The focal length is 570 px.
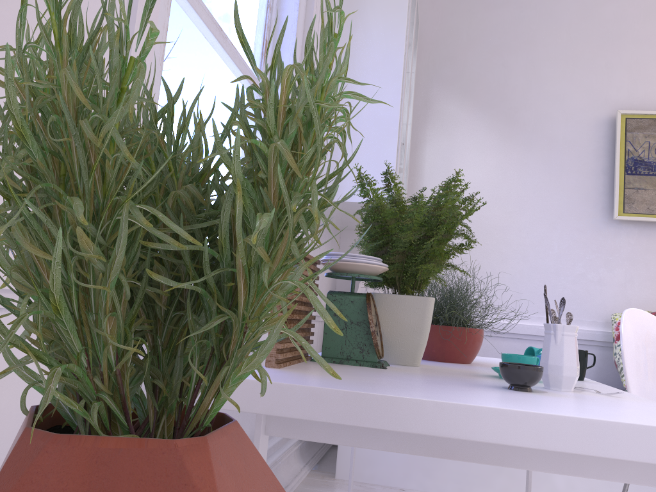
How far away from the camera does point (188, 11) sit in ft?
5.36

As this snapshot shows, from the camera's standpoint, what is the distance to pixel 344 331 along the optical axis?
1310 millimetres

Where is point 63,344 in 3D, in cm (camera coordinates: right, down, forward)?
(-11, 4, 23)

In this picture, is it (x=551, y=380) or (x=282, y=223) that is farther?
(x=551, y=380)

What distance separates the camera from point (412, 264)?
4.63 feet

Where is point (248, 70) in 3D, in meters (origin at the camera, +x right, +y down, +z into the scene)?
(-0.29, -0.65, 2.08)

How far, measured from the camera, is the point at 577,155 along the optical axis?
329 centimetres

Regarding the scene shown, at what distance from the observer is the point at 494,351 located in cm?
323

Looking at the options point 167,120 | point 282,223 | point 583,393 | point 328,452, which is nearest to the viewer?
point 282,223

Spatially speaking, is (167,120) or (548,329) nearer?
(167,120)

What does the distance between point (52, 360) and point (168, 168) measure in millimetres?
106

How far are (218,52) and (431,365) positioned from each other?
1207mm

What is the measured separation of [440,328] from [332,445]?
6.28 feet

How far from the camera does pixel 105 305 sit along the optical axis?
0.22 m

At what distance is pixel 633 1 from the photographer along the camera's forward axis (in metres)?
3.35

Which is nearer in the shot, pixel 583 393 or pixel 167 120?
pixel 167 120

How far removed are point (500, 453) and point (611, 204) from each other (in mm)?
2761

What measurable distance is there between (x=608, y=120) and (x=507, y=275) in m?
1.08

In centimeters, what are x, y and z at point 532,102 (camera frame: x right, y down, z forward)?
(121, -86, 338)

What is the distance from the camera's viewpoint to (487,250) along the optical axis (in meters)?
3.31

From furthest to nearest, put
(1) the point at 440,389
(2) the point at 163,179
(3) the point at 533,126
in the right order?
1. (3) the point at 533,126
2. (1) the point at 440,389
3. (2) the point at 163,179

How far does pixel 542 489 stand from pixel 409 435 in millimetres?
1847

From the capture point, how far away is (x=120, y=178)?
0.77ft
